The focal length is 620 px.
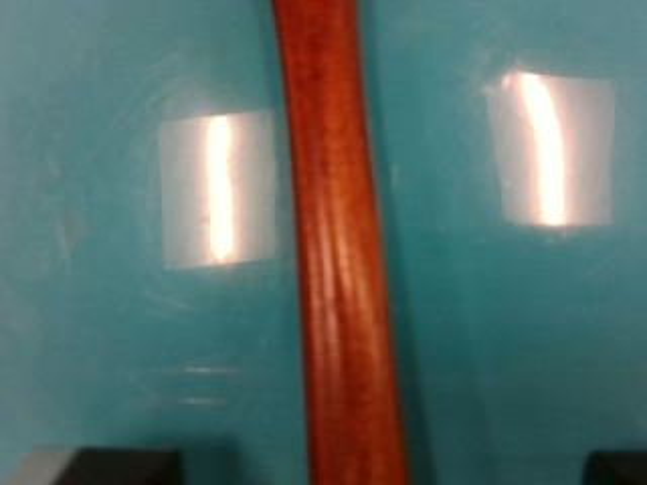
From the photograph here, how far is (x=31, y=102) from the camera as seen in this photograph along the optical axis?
9.7 centimetres
